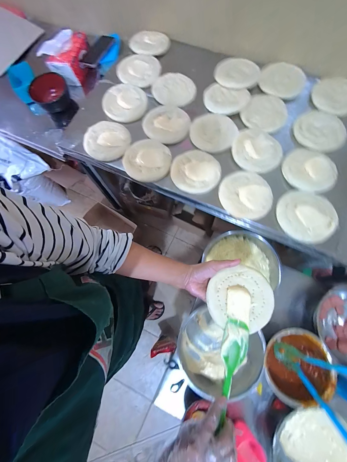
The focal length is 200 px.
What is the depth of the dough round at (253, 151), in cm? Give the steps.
Edge pixels: (231, 150), (282, 150)
True span: about 15.3 cm
Apparent span = 282 - 231 = 51 px
Distance = focal length * true span / apparent span = 200 * 15.3 / 51 = 60.0 cm
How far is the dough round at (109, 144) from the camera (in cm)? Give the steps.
Edge pixels: (83, 141), (131, 141)
True span: about 15.4 cm
Apparent span = 131 - 83 = 48 px
Distance = focal length * true span / apparent span = 200 * 15.4 / 48 = 64.2 cm
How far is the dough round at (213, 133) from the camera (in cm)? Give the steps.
Edge pixels: (189, 132), (238, 132)
True span: about 15.8 cm
Apparent span = 238 - 189 = 49 px
Distance = focal length * true span / apparent span = 200 * 15.8 / 49 = 64.5 cm
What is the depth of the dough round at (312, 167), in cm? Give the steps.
Edge pixels: (281, 170), (337, 170)
True span: about 16.1 cm
Apparent span = 337 - 281 = 56 px
Distance = focal length * true span / apparent span = 200 * 16.1 / 56 = 57.5 cm
